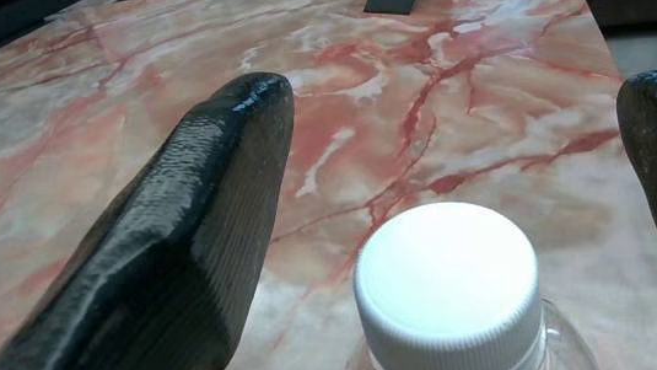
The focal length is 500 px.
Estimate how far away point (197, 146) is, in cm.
6.7
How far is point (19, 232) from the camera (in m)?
0.337
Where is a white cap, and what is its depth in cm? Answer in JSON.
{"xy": [446, 303], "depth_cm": 8.2}
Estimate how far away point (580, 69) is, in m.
0.379
